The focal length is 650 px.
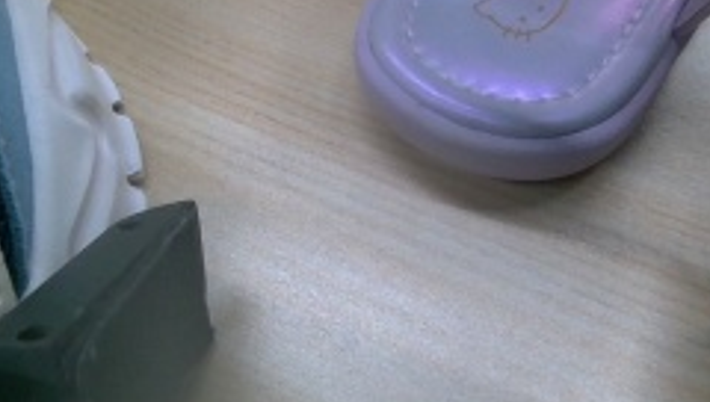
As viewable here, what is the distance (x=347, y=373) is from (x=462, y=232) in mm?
31

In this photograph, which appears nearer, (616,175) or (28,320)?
(28,320)

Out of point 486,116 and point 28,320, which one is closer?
point 28,320

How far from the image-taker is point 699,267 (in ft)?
0.34

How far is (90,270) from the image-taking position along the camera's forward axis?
7.4cm

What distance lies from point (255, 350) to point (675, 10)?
93 millimetres

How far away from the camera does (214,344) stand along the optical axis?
0.346 feet

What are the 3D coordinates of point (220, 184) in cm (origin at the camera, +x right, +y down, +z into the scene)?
(-2.4, -0.3, 11.9)

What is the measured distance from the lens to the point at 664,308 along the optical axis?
10.2 cm

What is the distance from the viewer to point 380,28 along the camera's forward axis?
113 mm

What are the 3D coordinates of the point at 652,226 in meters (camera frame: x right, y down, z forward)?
(0.052, 0.004, 0.108)

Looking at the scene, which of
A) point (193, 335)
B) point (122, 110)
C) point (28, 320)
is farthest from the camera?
point (122, 110)

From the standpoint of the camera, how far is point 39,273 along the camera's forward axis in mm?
82

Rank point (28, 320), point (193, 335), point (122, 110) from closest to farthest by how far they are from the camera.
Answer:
point (28, 320) → point (193, 335) → point (122, 110)

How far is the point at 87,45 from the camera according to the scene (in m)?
0.14

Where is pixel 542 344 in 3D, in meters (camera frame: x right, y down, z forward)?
(0.030, 0.023, 0.101)

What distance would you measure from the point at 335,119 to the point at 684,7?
6.7 centimetres

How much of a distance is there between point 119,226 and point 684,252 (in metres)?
0.09

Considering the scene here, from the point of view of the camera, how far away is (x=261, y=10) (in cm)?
13.8

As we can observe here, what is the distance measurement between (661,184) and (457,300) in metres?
0.04

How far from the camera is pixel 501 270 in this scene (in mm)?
107

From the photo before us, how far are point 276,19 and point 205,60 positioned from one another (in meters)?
0.02

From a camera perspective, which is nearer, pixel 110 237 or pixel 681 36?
pixel 110 237
